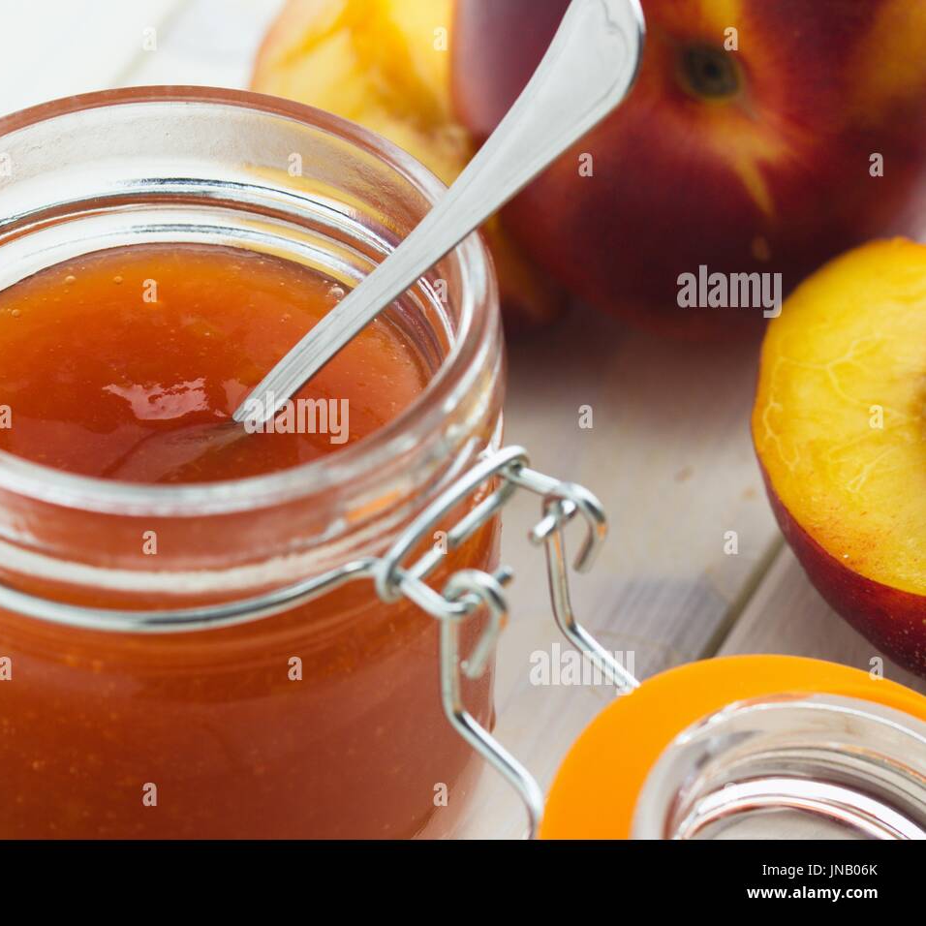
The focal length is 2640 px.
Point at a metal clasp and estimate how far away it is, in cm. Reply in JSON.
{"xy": [496, 590], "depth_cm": 30.6}
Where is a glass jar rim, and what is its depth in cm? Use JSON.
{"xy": [171, 494], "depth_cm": 30.2}
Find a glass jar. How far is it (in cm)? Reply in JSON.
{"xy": [161, 578], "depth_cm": 30.8}
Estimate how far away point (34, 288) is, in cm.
36.3
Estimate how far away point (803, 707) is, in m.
0.337
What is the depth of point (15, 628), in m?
0.320
